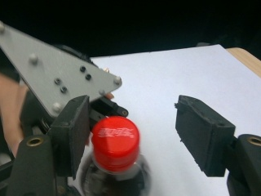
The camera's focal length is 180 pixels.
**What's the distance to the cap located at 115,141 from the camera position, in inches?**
4.6 in

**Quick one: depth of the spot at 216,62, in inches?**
20.5 in

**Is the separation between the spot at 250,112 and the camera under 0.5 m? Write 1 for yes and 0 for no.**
1

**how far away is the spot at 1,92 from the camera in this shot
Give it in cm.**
23.0 cm

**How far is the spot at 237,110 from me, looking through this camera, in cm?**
39.4 cm

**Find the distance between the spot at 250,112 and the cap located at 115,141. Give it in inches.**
14.9 in

